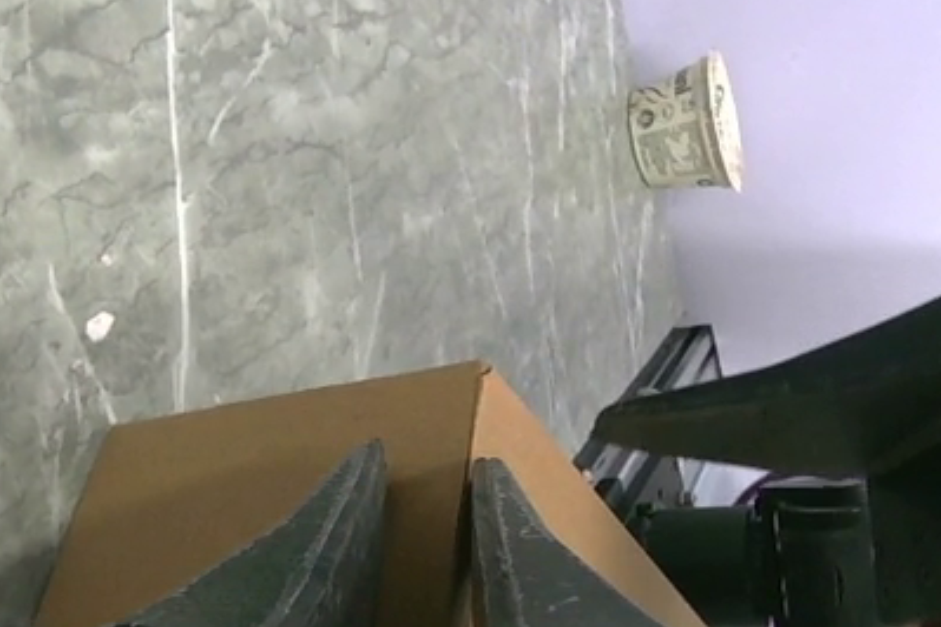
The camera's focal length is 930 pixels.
What's the along-axis gap between the gripper tips and the plain brown cardboard paper box at x=189, y=486, in centimeters? Round it.
around 1cm
Must the end effector translate rightward to align with the plain brown cardboard paper box at x=189, y=486? Answer yes or no.
no
